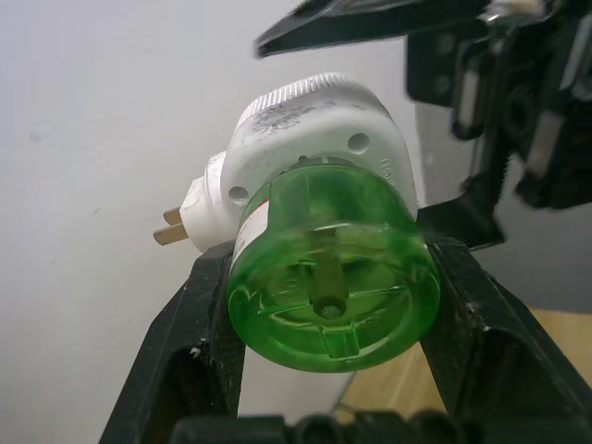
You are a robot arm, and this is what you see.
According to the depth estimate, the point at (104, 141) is 247 mm from the camera.
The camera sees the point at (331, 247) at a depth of 66 mm.
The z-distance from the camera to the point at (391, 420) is 54 mm.
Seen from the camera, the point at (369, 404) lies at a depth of 376 mm.
